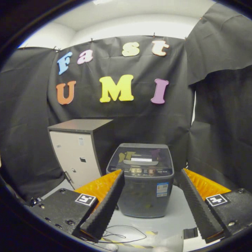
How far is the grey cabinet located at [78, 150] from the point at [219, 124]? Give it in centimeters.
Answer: 92.3
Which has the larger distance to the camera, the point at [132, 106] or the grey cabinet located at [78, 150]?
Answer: point at [132, 106]
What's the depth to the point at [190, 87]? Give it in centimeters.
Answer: 91.0
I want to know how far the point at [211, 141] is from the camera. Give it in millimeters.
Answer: 663
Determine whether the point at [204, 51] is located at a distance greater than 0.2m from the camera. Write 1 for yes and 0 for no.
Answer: 1
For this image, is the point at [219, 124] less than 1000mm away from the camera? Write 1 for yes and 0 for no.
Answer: 1
